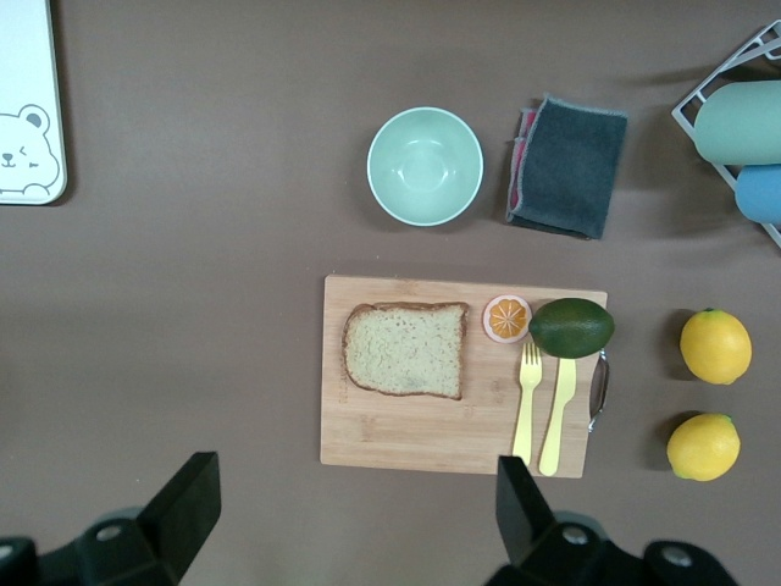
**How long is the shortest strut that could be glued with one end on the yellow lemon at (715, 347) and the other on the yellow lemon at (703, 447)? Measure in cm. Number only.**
4.2

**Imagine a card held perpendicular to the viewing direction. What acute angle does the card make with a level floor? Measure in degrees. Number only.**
9

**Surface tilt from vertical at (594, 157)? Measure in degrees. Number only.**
85

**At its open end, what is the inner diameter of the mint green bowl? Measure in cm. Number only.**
11.0

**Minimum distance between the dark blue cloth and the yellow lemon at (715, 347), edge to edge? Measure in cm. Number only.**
14.2

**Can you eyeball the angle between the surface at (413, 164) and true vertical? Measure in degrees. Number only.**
81

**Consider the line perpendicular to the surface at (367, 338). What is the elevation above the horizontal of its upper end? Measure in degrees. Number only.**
89

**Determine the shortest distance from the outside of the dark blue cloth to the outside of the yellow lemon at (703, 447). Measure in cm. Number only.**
24.6

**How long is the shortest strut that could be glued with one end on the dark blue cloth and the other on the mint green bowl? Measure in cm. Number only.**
3.5

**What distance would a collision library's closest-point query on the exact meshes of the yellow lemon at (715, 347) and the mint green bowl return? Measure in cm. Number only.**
28.9

